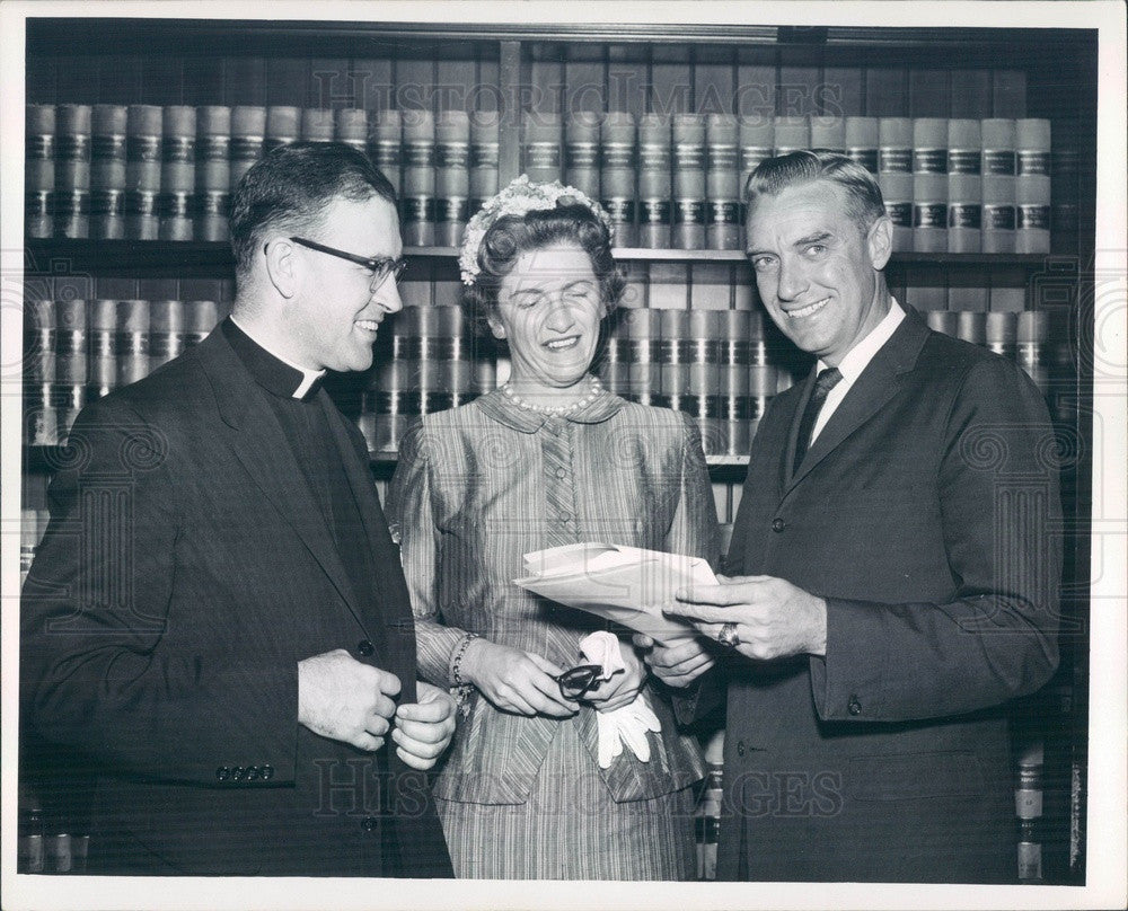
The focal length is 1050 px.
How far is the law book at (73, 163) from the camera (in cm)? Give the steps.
Opposite edges: (74, 104), (72, 238)
Actual size ≈ 29.0 cm
Apparent size = √((74 - 72)² + (238 - 104)²) = 134 px
Depth = focal length · actual size / apparent size = 1050 · 29.0 / 134 = 227.2 cm
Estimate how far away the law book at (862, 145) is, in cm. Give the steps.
Opposite edges: (873, 117), (873, 174)
Actual size ≈ 12.6 cm
Apparent size = 174 - 117 = 57 px
Depth = focal length · actual size / apparent size = 1050 · 12.6 / 57 = 232.1 cm
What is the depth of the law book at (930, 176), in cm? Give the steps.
Opposite edges: (930, 118), (930, 252)
Actual size ≈ 29.5 cm
Apparent size = 252 - 118 = 134 px
Depth = focal length · actual size / apparent size = 1050 · 29.5 / 134 = 231.2 cm
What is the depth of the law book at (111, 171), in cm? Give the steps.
Opposite edges: (109, 105), (108, 239)
Actual size ≈ 29.2 cm
Apparent size = √((109 - 108)² + (239 - 105)²) = 134 px
Depth = focal length · actual size / apparent size = 1050 · 29.2 / 134 = 228.8 cm
